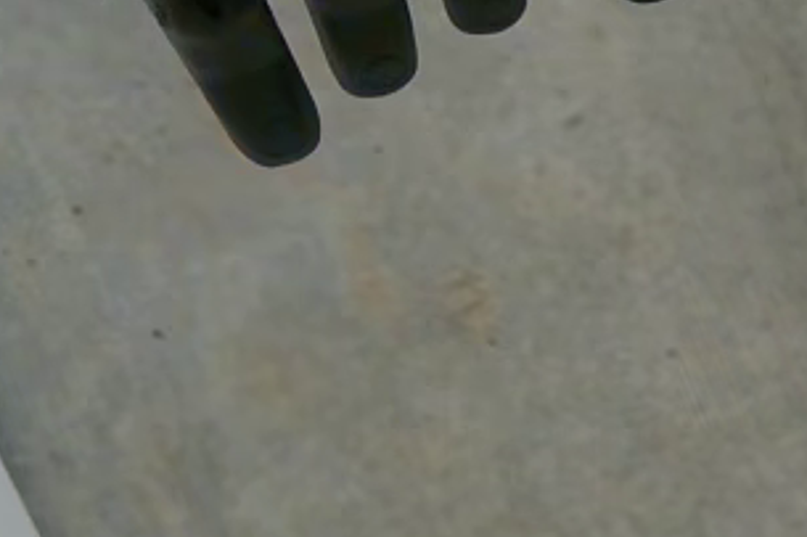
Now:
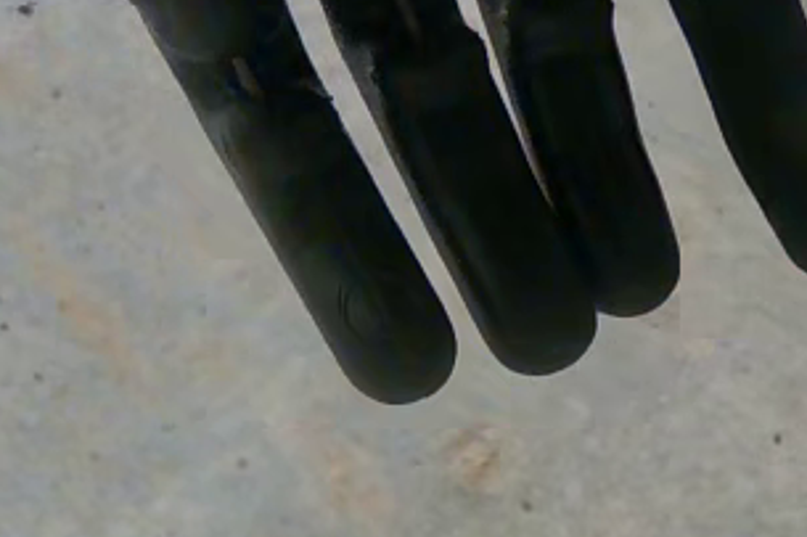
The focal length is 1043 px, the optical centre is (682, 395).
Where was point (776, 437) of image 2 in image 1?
[669, 352]
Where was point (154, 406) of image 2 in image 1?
[244, 184]
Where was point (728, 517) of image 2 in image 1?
[622, 393]
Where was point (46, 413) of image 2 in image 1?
[160, 161]
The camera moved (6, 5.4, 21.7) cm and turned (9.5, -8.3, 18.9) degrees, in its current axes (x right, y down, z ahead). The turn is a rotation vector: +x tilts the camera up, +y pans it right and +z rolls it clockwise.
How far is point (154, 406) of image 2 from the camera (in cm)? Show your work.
In image 1: (244, 184)
Lens distortion: small
With the camera's turn undone = (244, 184) rotated by (-9.5, 8.3, -18.9) degrees = (399, 483)
Shift in x = 399 - 154 = 245 px
Pixels from centre = 399 - 682 = -283 px
Depth = (focal length * move right - pixels from centre * move ahead) / shift = (1043 * 6 - (-283) * 21.7) / 245 = (6258 - (-6141.1)) / 245 = 12399.1 / 245 = 50.6 cm
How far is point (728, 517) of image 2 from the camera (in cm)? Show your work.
In image 1: (622, 393)
Lens distortion: small
With the camera's turn undone = (622, 393) rotated by (-9.5, 8.3, -18.9) degrees = (803, 560)
Shift in x = 803 - 728 = 75 px
Pixels from centre = 803 - 682 = 121 px
Depth = (focal length * move right - pixels from centre * move ahead) / shift = (1043 * 6 - 121 * 21.7) / 75 = (6258 - 2625.7) / 75 = 3632.3 / 75 = 48.4 cm
